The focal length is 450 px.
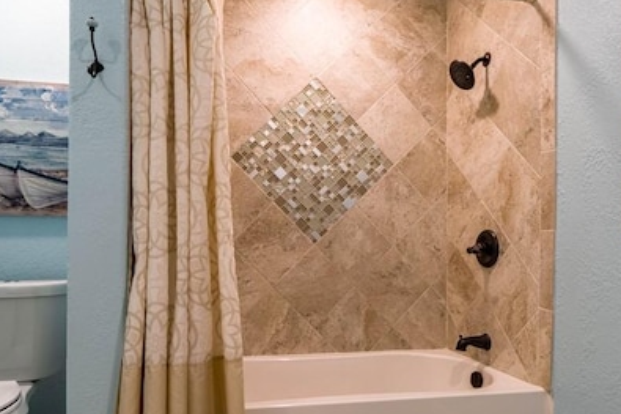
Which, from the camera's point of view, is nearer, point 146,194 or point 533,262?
point 146,194

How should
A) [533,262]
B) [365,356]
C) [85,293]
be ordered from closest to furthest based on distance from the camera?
[85,293]
[533,262]
[365,356]

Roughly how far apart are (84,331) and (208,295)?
374 mm

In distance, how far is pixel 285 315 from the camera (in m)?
2.22

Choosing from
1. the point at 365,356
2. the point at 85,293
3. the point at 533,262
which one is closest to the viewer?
the point at 85,293

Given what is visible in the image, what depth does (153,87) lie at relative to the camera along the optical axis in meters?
1.42

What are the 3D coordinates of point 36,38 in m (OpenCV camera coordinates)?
(-1.29, -0.78, 2.24)

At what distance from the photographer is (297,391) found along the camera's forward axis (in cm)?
211

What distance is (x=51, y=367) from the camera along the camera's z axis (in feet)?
6.13

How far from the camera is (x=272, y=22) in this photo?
7.75ft

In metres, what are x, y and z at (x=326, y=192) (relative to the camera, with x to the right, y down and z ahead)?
(0.08, -0.06, 2.32)

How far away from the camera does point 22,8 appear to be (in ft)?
7.31

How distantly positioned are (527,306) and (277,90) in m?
1.52

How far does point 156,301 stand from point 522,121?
62.5 inches

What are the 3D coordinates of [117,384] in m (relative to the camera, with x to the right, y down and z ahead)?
(-0.58, 0.54, 1.30)

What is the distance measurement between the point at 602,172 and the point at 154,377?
5.08 feet

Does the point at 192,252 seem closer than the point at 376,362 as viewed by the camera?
Yes

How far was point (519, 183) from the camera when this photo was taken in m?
1.91

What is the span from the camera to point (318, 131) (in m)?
2.34

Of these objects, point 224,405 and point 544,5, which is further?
point 544,5

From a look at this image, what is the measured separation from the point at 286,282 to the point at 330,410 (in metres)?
0.86

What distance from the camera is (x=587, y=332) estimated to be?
151 cm

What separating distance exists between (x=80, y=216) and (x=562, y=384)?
173cm
